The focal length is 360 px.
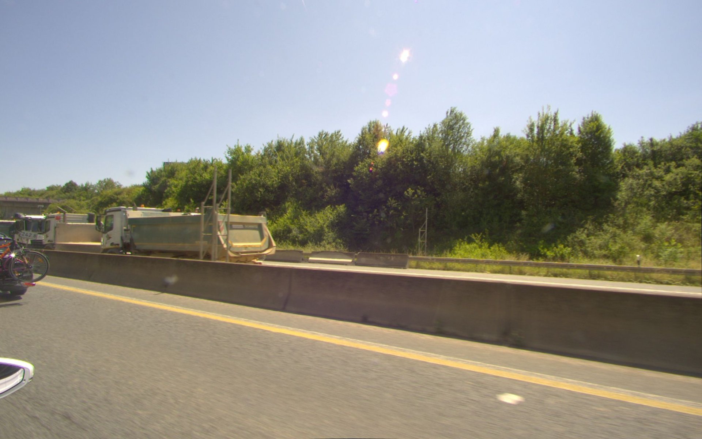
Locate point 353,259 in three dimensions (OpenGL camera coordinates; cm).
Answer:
(16, -236, -2664)

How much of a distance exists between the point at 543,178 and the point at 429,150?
33.1 ft

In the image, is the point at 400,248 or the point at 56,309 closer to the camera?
the point at 56,309

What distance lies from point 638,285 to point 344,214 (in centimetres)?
2376

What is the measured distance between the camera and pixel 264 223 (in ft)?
46.7

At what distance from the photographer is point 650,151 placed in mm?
28360

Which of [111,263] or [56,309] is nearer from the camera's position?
[56,309]

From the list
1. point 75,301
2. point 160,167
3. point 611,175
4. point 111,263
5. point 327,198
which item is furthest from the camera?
point 160,167

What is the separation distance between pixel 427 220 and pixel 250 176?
27.0 m

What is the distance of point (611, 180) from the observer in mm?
28872

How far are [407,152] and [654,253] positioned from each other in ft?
66.6

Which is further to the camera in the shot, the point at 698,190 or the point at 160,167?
the point at 160,167

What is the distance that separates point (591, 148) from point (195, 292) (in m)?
32.4

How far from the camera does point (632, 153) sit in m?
29.4

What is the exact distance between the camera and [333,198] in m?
39.1

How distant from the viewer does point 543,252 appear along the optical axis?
77.3 ft

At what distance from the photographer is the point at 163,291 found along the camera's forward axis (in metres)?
8.91

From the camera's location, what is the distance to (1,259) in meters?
7.08

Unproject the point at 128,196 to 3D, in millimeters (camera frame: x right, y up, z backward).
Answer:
(-43733, 5590, -70329)

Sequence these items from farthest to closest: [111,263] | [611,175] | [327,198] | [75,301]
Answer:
1. [327,198]
2. [611,175]
3. [111,263]
4. [75,301]

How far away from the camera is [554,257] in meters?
22.7

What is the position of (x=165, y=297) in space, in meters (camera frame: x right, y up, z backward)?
(-4.15, -1.53, -8.03)

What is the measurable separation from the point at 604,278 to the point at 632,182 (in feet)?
41.7
